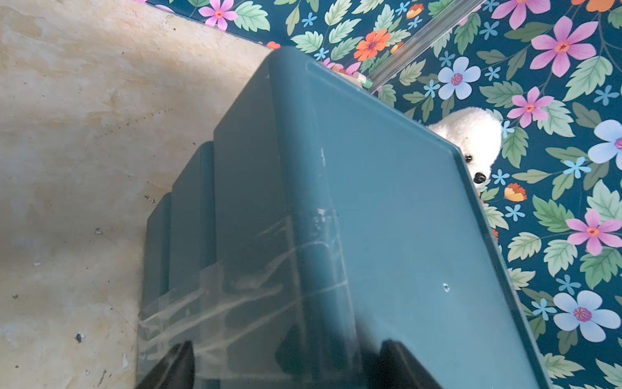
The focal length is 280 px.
I'd like the distance from the camera to pixel 410,177. Measure in centimeters.
16.6
what depth is pixel 39,368 at
Measure in centimeters.
18.3
Is pixel 450,317 less than 17 centimeters away from where the picture was taken?
Yes.
How far does pixel 595,273 lie from the point of view of this shot, in centimeters?
55.8
what is distance of pixel 77,83 to the camera
Measure in centimeters.
26.8
Need depth of pixel 78,187 from the camera. Measure in centimeters.
23.6
What's the distance to pixel 50,170 from the camera position, in centimeters?
22.7
